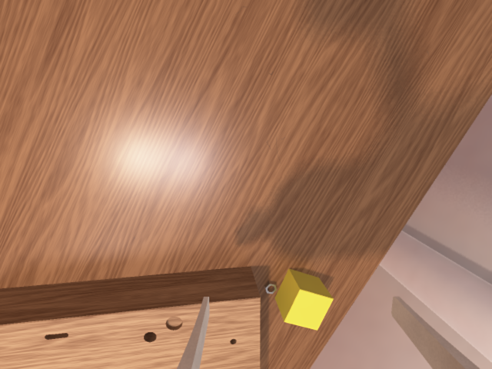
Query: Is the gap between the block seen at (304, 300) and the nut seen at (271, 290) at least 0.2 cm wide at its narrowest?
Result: yes
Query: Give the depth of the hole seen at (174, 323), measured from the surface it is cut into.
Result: 0.4 cm
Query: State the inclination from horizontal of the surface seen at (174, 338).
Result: 0 degrees
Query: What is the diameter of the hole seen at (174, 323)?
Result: 1.2 cm
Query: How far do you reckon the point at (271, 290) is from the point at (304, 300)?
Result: 3.7 cm
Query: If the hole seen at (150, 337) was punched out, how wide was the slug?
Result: 0.9 cm
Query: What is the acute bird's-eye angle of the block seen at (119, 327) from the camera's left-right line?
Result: 1 degree
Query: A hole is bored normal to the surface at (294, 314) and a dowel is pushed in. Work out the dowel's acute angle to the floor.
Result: 90 degrees
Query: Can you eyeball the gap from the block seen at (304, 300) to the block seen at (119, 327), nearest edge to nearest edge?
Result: 2.3 cm
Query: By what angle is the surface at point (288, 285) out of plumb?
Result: 0 degrees
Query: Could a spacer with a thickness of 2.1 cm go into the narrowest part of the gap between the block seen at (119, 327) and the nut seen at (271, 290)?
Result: no
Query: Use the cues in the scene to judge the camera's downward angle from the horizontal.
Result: 73 degrees
